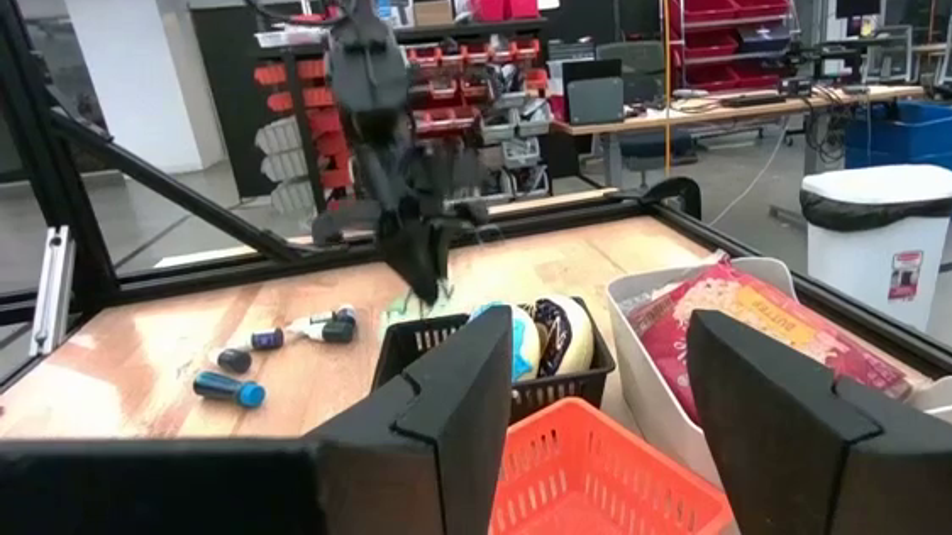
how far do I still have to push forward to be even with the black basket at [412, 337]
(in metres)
0.261m
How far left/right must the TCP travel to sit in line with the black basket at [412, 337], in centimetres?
left: 11.1cm
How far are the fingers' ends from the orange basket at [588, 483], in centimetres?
21.9cm
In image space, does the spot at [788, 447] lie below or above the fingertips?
below
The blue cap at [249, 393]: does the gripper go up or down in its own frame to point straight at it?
down
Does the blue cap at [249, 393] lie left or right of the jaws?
left
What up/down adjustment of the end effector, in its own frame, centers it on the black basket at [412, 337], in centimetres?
down: 16.0cm
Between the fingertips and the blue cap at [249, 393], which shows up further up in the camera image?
the fingertips
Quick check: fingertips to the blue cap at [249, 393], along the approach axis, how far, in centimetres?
25.0cm
